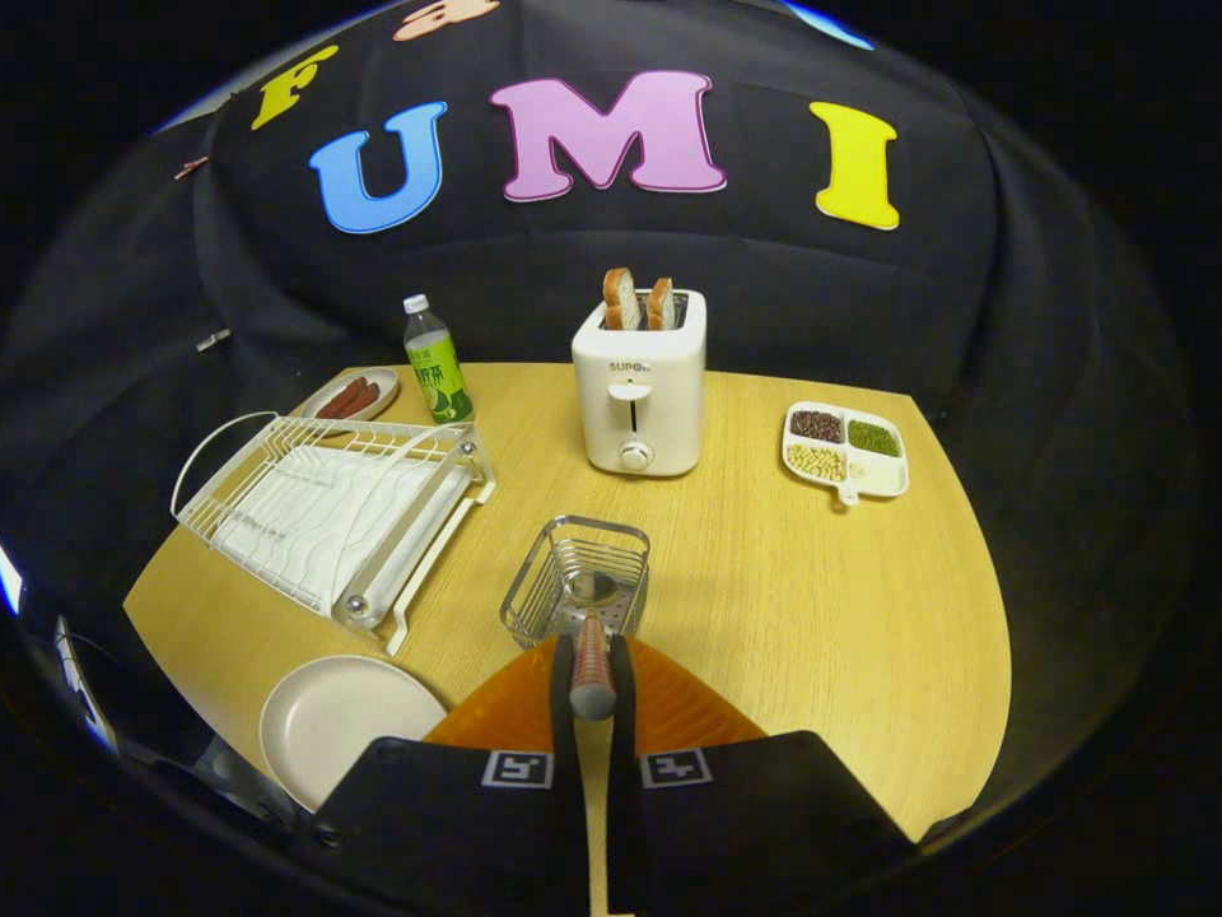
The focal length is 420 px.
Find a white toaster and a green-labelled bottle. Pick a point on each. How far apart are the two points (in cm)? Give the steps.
White toaster: pixel (639, 367), depth ≈ 34.0 cm
Green-labelled bottle: pixel (429, 345), depth ≈ 46.5 cm
Gap across the image ≈ 25.6 cm
Depth gap = 46.5 - 34.0 = 12.5 cm
Total distance = √(gap across the image² + depth gap²) = √(25.6² + 12.5²) = 28.5 cm
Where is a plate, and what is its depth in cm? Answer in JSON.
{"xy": [345, 702], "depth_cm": 23.9}
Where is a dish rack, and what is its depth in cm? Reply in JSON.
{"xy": [334, 504], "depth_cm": 43.4}
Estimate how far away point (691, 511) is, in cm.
37.9
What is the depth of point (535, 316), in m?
0.69
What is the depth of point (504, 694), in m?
0.10
